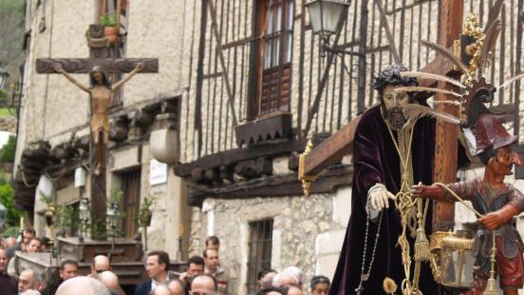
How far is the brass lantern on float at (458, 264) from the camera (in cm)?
1013.5
